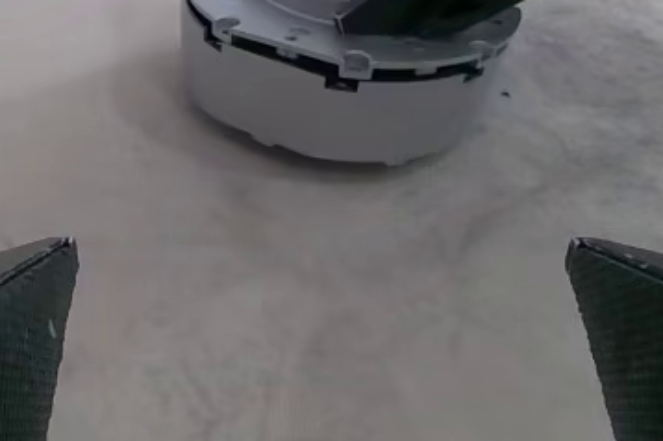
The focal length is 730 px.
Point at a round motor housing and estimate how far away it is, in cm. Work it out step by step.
Position in the image: (271, 67)
Opposite edges: (182, 3), (491, 80)
Size in the image = √((491 - 182)² + (80 - 3)²) = 318 px
True size ≈ 8.5 cm
Distance = focal length × true size / size in the image = 730 × 8.5 / 318 = 19.5 cm
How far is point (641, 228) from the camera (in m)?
0.197
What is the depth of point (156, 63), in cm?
23.4
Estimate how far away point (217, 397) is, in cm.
14.5
